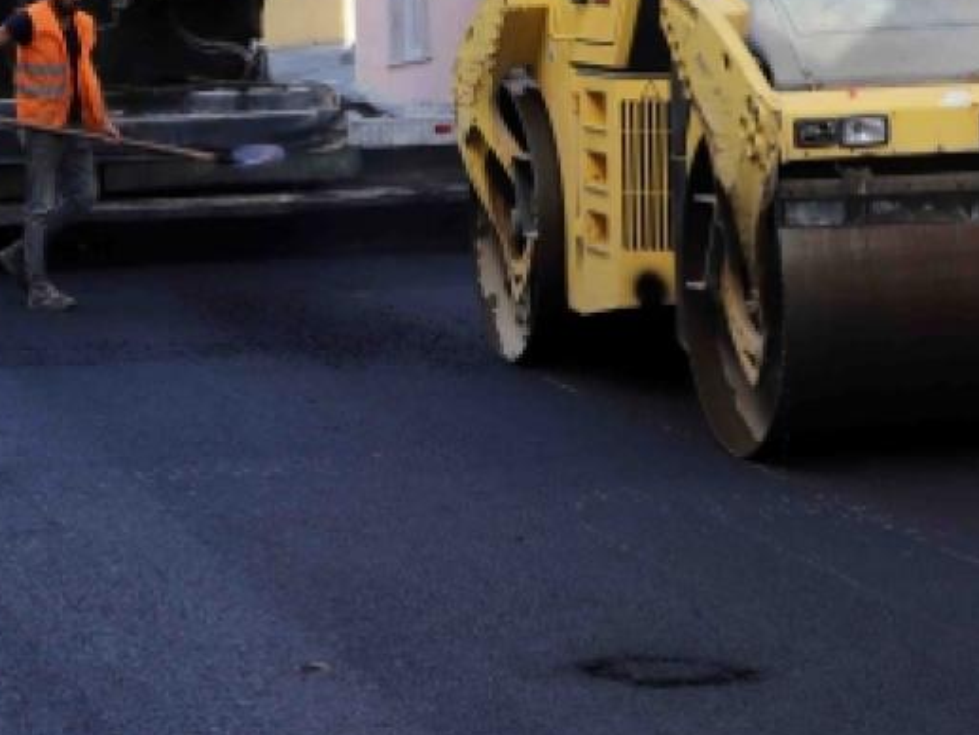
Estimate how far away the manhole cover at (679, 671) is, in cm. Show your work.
Opposite edges: (574, 668), (762, 676)
True size: about 40.1 cm
Size in the image = sqrt((762 - 574)^2 + (676 - 668)^2) = 188 px
Focal length: about 3300 px
Distance from the camera = focal length * true size / size in the image = 3300 * 40.1 / 188 = 703.9 cm
